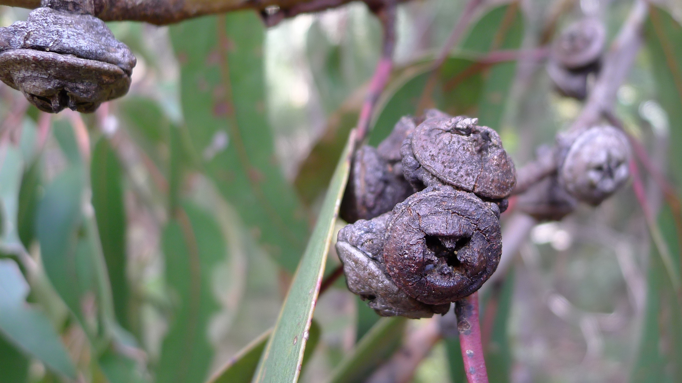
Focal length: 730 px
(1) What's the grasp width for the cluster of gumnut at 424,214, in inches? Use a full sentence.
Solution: The span of the cluster of gumnut at 424,214 from edge to edge is 0.9 in.
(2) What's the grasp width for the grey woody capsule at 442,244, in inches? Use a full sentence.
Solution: The span of the grey woody capsule at 442,244 from edge to edge is 0.5 in.
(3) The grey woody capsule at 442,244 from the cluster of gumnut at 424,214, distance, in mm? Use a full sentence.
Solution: The distance from the grey woody capsule at 442,244 to the cluster of gumnut at 424,214 is 4 mm.
